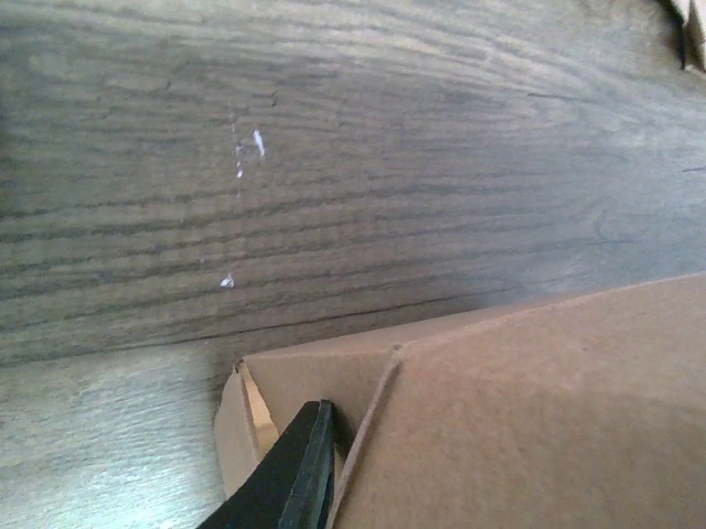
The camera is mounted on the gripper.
**From the camera's perspective on the wrist, up or down to point at the small white scratch at (256, 132)?**
up

**Which way is the small white scratch at (256, 132) from the fingertips, left or right, and how far? [inches]**
1.8in to the left

**Tell me the along-axis distance from the gripper's tips to the small white scratch at (256, 132). [inches]**
5.1in

